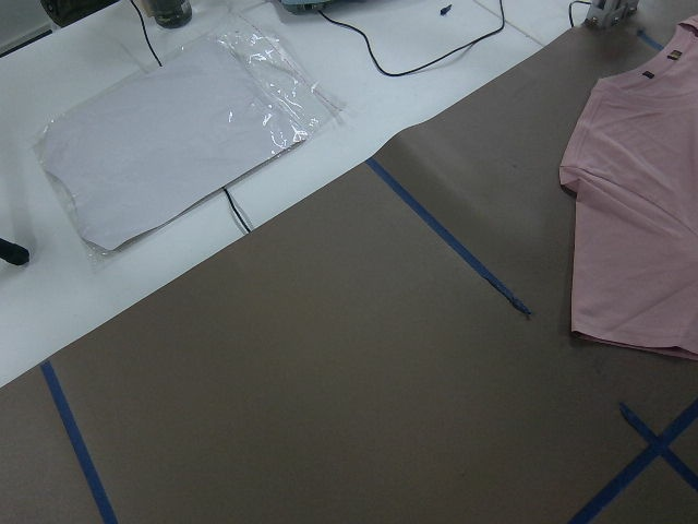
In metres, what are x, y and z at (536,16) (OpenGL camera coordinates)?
(0.314, 0.417, -0.852)

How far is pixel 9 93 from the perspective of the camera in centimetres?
85.3

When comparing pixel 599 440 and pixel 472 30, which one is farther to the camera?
pixel 472 30

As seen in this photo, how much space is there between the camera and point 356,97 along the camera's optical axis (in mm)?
792

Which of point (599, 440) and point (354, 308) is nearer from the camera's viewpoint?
point (599, 440)

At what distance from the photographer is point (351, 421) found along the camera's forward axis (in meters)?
0.451

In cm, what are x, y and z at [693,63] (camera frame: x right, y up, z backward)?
(42.7, 25.0, -62.5)

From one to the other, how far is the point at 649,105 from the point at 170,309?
1.947 feet

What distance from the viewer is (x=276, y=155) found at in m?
0.744

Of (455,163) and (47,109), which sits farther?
(47,109)

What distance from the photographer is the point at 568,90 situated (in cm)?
62.1

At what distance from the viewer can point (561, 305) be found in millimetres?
488

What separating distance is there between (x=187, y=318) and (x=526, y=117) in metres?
0.449

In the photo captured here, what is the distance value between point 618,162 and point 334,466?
0.443m

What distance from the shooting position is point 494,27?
2.781 feet

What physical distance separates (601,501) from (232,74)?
76.5cm

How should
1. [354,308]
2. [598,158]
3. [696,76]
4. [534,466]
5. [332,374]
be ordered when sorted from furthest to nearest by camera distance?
1. [696,76]
2. [598,158]
3. [354,308]
4. [332,374]
5. [534,466]

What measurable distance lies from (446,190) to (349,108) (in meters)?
0.290

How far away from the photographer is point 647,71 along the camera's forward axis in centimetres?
62.5

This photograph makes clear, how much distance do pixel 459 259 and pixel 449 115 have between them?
200mm

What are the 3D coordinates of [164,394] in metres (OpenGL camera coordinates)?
(-0.174, -0.122, -0.477)

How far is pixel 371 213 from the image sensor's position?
21.90 inches

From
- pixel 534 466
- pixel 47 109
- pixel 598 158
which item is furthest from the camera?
pixel 47 109
